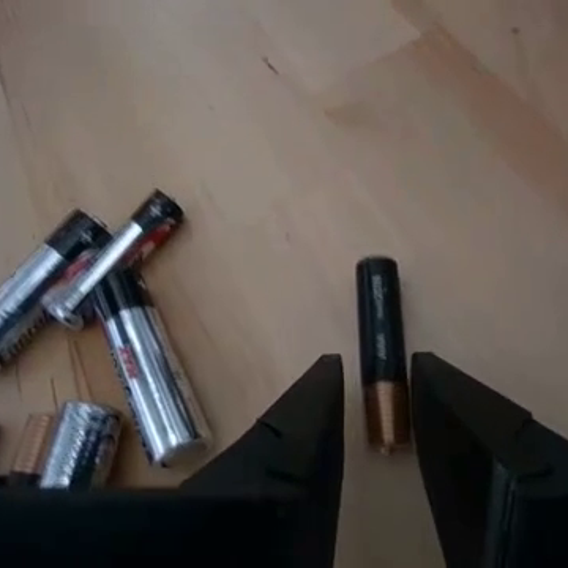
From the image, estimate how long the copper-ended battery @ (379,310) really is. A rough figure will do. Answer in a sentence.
I'd say 0.04 m.
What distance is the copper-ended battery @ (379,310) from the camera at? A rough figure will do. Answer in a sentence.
It's roughly 0.11 m from the lens.
